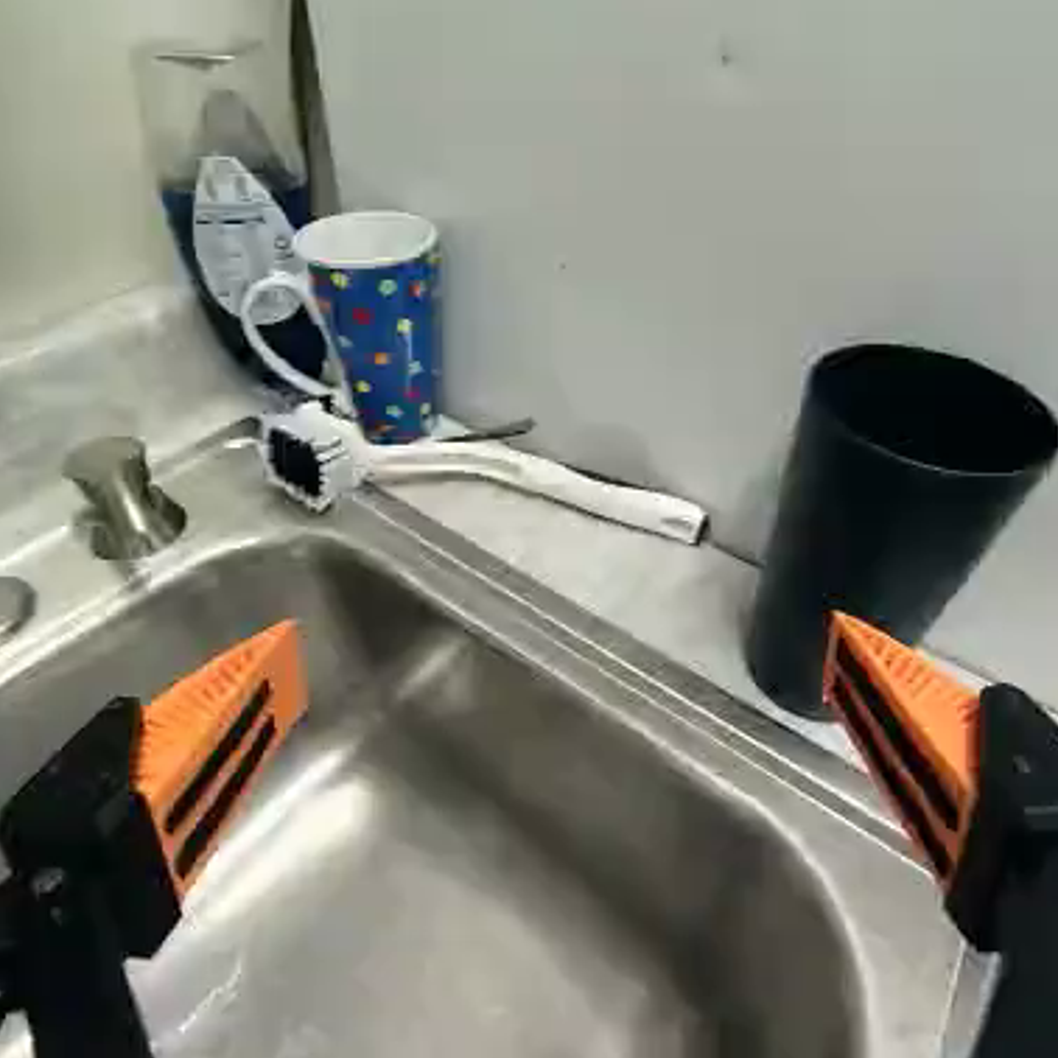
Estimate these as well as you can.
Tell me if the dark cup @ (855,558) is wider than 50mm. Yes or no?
Yes

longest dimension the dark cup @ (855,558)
~17.3cm

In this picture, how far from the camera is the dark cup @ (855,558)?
~25.3cm

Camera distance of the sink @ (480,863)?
~45.6cm

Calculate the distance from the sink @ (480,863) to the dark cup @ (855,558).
~34.8cm

